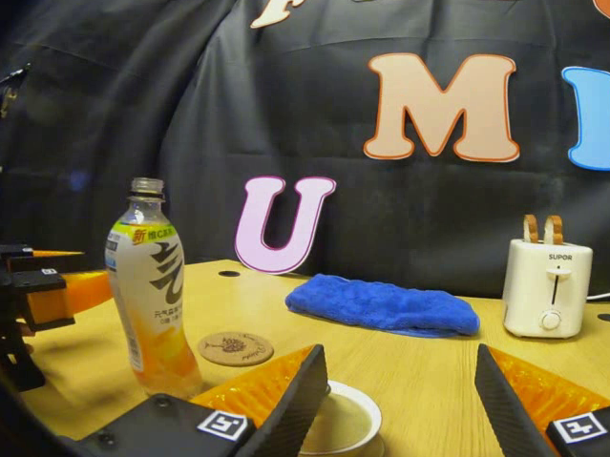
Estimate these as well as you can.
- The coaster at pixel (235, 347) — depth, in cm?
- 36.9 centimeters, roughly.
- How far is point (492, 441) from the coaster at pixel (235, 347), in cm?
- About 31.4 centimeters, straight-line.
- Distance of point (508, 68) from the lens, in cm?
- Maybe 53.3 centimeters.
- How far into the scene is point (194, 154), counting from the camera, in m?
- Around 1.059 meters.
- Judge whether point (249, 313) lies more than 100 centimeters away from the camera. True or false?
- false
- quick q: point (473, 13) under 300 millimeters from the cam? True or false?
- false
